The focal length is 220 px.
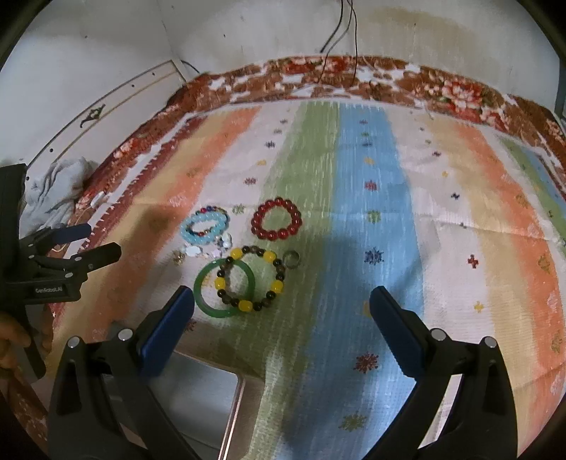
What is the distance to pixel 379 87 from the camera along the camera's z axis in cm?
56.9

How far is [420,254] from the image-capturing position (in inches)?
8.49

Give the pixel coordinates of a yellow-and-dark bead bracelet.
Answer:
(253,279)

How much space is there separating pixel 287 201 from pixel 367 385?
0.820 feet

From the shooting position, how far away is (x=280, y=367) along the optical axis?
0.566 ft

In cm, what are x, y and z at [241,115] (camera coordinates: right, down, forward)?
(-12.0, -32.4, 55.1)

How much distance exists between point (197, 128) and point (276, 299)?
55.4 centimetres

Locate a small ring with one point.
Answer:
(291, 258)

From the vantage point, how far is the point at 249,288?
23.1 centimetres

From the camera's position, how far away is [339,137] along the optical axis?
397 millimetres

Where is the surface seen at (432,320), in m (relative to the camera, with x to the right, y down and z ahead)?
(0.150, 0.092, 0.165)

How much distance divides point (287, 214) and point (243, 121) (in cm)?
36.5

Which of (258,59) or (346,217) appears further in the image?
(258,59)

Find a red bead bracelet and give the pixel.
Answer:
(277,219)

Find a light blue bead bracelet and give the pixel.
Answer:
(203, 228)

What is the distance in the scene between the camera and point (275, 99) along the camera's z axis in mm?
583

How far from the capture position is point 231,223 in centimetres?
29.8

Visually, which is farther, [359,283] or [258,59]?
[258,59]

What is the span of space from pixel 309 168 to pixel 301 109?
0.867 feet

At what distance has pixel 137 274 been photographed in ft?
0.84

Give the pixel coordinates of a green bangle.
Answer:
(212,304)

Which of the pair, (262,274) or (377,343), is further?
(262,274)
